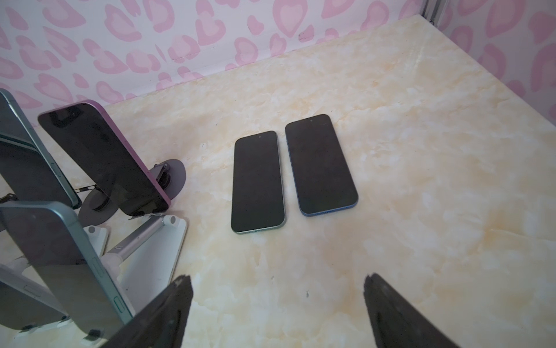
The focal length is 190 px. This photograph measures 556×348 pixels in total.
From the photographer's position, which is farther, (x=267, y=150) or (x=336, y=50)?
(x=336, y=50)

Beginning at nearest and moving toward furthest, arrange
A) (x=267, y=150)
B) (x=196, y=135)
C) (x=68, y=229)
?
1. (x=68, y=229)
2. (x=267, y=150)
3. (x=196, y=135)

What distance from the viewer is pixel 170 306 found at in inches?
3.16

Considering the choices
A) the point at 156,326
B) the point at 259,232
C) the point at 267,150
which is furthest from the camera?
the point at 267,150

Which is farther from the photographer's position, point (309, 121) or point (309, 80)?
point (309, 80)

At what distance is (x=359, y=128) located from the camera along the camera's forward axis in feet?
0.950

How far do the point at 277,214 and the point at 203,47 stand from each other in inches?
16.61

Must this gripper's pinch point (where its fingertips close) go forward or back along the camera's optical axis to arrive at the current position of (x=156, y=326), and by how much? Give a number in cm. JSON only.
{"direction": "back", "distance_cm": 2.3}

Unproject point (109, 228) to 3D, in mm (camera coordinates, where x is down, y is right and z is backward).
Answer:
(76, -253, -295)

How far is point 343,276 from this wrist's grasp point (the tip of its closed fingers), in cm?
13.2

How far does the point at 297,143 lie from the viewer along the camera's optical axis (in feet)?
0.946

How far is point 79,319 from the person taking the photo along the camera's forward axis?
0.627 feet

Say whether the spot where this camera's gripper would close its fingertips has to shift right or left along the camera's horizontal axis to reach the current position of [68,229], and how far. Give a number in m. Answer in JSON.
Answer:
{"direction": "left", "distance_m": 0.147}

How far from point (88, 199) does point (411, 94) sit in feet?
1.836

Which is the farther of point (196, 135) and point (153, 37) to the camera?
point (153, 37)

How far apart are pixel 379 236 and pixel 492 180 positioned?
0.138 meters

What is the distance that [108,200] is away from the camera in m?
0.322

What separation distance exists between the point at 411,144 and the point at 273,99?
0.770ft

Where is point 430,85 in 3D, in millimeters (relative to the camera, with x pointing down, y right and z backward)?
(-130, 239, -301)

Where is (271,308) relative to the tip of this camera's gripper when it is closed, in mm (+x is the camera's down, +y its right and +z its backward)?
(76, -4, -102)

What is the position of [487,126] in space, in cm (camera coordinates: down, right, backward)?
(-5.8, 26.8, -24.7)

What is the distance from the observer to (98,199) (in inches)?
12.75

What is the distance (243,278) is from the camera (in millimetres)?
217

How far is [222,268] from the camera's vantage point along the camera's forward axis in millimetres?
228

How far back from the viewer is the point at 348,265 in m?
0.201

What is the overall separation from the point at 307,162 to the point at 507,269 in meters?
0.212

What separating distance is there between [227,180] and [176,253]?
0.362ft
